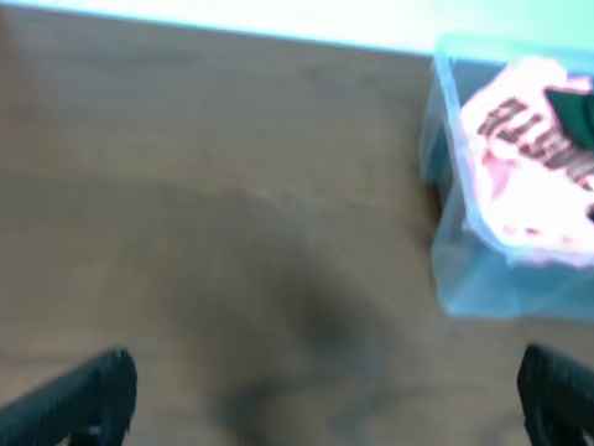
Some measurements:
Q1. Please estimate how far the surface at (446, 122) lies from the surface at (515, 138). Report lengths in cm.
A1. roughly 5.8 cm

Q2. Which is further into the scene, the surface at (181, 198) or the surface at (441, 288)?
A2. the surface at (181, 198)

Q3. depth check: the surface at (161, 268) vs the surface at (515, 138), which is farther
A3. the surface at (161, 268)

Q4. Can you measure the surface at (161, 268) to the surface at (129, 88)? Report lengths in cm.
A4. roughly 29.0 cm

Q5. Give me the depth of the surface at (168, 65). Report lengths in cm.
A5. roughly 57.9 cm

